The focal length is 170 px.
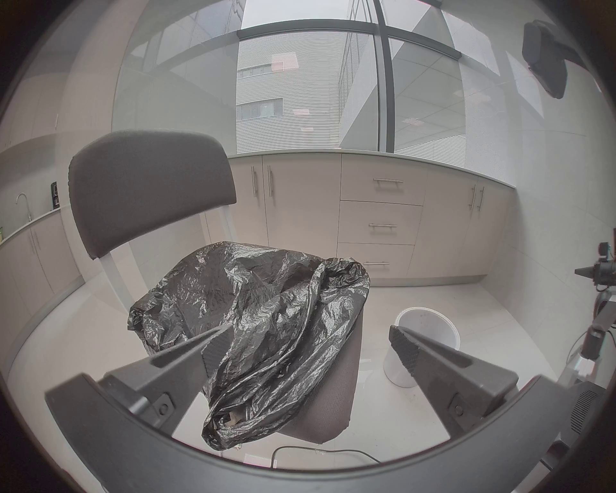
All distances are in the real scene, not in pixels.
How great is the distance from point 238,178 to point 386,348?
1069 millimetres

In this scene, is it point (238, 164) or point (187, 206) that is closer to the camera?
point (187, 206)

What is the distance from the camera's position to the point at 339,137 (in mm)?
1089

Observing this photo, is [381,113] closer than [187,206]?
No

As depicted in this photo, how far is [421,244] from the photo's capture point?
838 mm

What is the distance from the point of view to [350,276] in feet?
1.09

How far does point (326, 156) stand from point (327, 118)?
623 mm

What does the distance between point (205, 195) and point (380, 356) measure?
0.85m

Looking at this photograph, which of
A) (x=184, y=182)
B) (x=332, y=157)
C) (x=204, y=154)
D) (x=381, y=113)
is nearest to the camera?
(x=184, y=182)

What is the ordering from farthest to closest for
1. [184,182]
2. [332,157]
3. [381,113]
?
[381,113]
[332,157]
[184,182]

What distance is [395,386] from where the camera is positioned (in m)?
0.47

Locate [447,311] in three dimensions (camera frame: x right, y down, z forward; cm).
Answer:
(83.9, 38.7, 77.9)

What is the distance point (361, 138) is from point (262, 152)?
0.81 meters

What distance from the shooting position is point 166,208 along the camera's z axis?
0.841 ft

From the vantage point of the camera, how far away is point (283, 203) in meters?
0.81

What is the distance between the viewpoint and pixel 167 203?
0.26 meters

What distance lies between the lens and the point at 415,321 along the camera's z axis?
0.54 meters

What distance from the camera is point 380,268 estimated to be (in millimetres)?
921

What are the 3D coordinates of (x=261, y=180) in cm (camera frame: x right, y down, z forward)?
(-22.9, -32.3, 76.3)

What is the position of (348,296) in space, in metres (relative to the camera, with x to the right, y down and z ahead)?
(0.069, 0.083, 0.272)

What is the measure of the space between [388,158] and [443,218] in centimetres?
46.9

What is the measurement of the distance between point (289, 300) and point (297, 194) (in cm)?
61.8

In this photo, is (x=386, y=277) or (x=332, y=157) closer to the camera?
(x=332, y=157)
